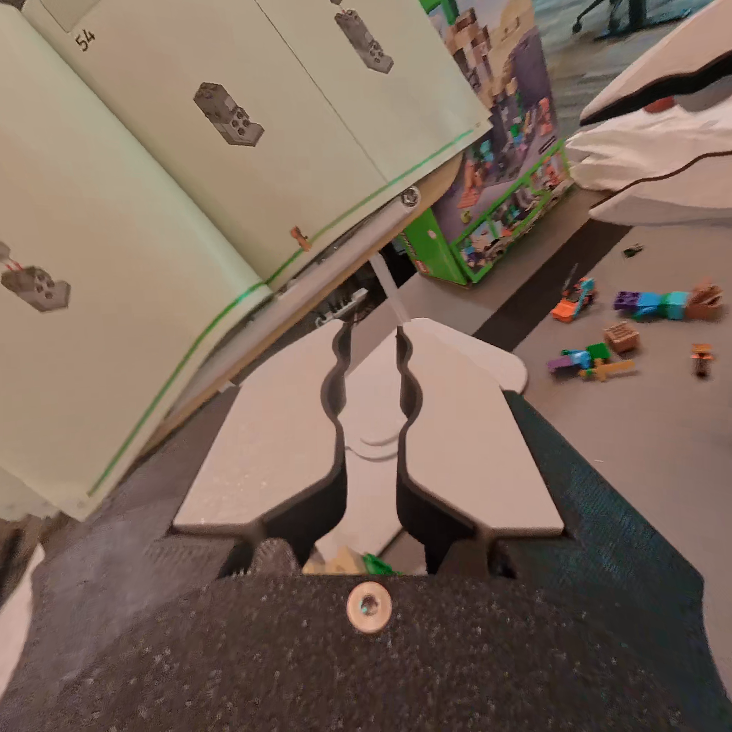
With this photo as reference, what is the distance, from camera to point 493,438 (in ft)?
0.264

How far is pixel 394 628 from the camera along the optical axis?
48mm

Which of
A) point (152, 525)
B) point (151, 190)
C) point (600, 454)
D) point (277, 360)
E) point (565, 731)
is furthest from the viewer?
point (600, 454)

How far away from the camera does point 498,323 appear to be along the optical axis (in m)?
0.355

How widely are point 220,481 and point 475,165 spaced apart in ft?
1.255

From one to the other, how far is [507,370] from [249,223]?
0.757ft

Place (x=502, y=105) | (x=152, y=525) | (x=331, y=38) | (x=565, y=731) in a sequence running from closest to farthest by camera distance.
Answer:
1. (x=565, y=731)
2. (x=152, y=525)
3. (x=331, y=38)
4. (x=502, y=105)

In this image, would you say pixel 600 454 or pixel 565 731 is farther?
pixel 600 454

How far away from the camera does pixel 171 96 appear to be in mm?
184

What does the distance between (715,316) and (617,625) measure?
304 mm

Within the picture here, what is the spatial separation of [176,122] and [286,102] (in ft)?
0.187

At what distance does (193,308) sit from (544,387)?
255 mm

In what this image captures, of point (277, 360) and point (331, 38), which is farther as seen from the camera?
point (331, 38)

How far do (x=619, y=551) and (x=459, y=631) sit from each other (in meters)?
0.032

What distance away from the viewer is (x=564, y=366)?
0.279 metres

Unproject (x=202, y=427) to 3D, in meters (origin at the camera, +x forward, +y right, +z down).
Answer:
(0.083, -0.036, 0.013)

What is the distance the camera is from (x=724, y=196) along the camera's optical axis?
0.448ft

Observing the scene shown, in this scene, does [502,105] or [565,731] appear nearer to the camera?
[565,731]

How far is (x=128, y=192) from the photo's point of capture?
0.575ft

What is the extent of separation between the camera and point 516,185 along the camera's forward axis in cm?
38.6

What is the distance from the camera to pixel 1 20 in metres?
0.165

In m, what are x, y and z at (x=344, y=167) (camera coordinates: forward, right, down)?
(0.203, -0.012, -0.112)

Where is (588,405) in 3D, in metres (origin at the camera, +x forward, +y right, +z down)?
(0.265, 0.162, 0.028)
